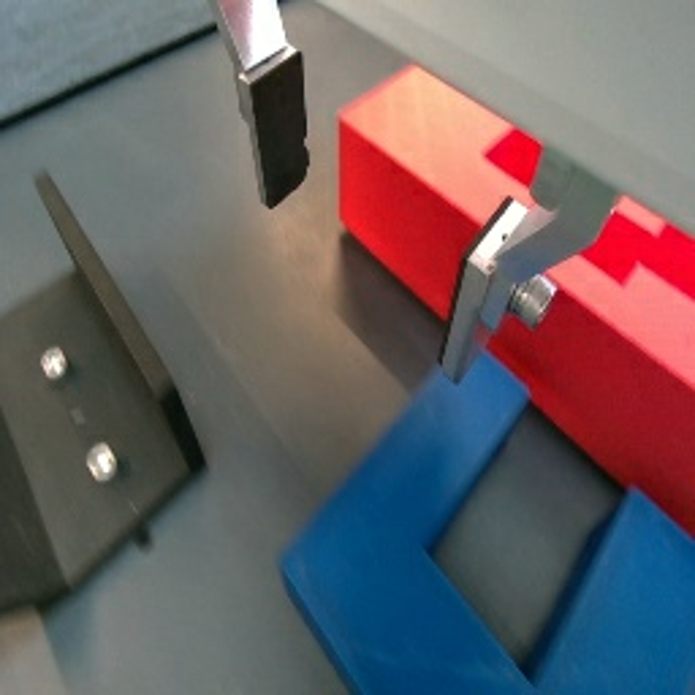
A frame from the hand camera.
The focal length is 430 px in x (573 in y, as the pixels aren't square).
**Question:** For the spot at pixel x=183, y=93 and the spot at pixel x=147, y=223, which is farther from the camera? Answer in a sentence.
**Answer:** Looking at the spot at pixel x=183, y=93 and the spot at pixel x=147, y=223, the one further back is the spot at pixel x=183, y=93.

**Question:** From this vantage point, how far off is the spot at pixel x=223, y=566? No need to be exact. Answer in a sentence.
**Answer:** The range from the camera to the spot at pixel x=223, y=566 is 16 centimeters.

**Question:** delta depth the spot at pixel x=234, y=291 vs the spot at pixel x=275, y=647? No need to be exact. Answer in a sentence.
**Answer:** The spot at pixel x=234, y=291 sits deeper in the scene than the spot at pixel x=275, y=647, by 8 centimeters.

**Question:** what is distance of the spot at pixel x=63, y=280 to the camera
No need to be exact. Answer in a sentence.
**Answer:** The z-distance from the camera to the spot at pixel x=63, y=280 is 22 centimeters.

